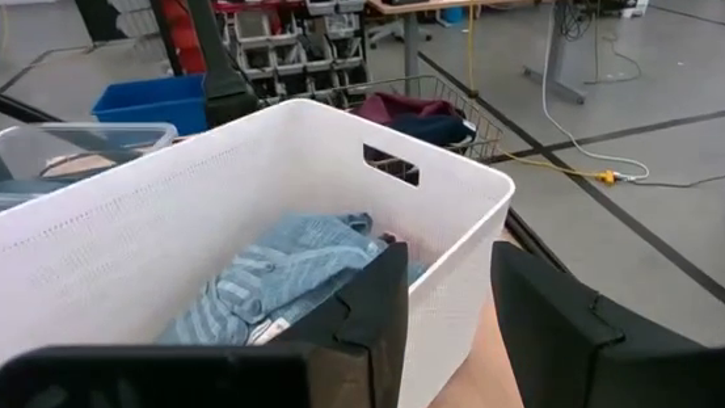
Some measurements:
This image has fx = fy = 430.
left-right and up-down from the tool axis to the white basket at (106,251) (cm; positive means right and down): -28.4, 13.4
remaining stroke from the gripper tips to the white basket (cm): 24.2
